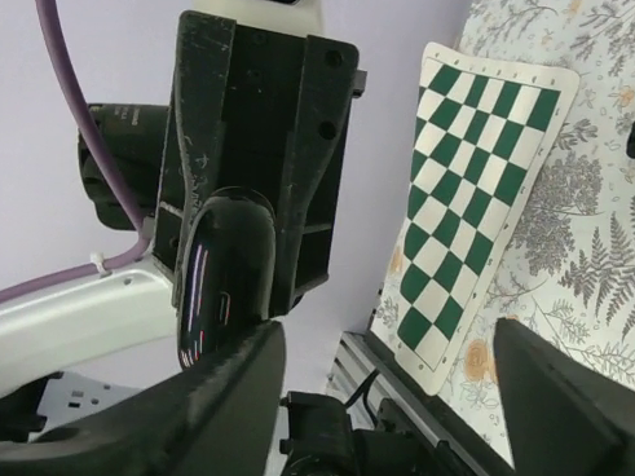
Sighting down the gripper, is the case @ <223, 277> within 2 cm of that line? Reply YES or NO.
NO
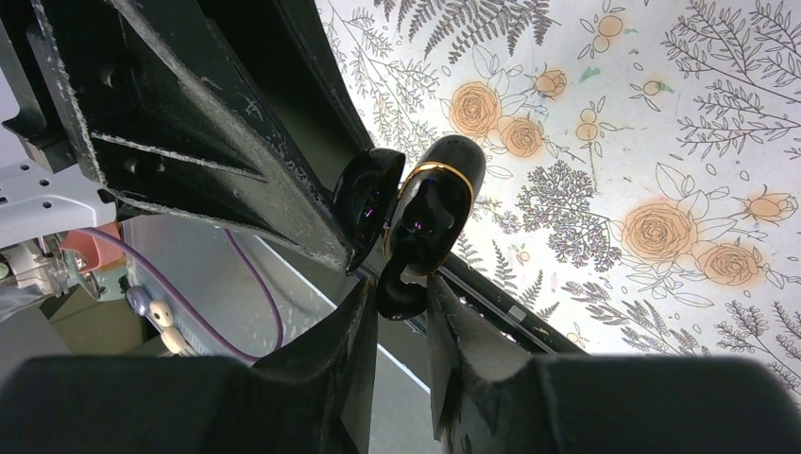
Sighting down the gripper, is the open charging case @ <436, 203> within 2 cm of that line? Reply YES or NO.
NO
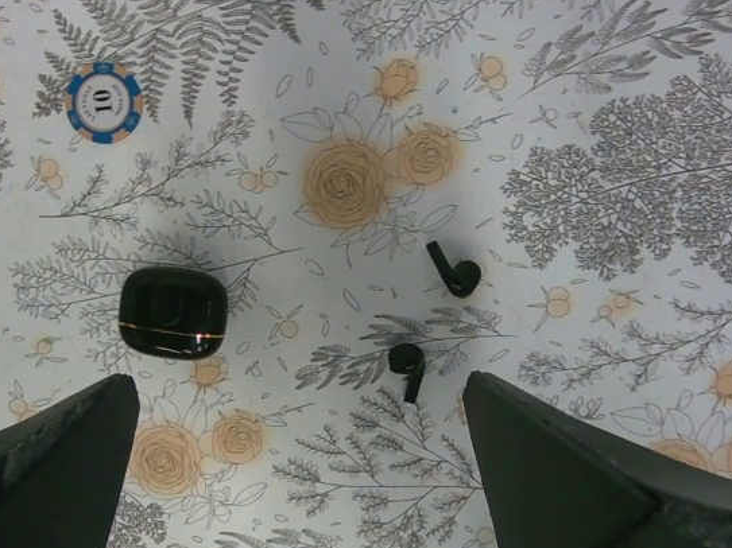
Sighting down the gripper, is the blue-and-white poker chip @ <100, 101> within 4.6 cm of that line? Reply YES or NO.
NO
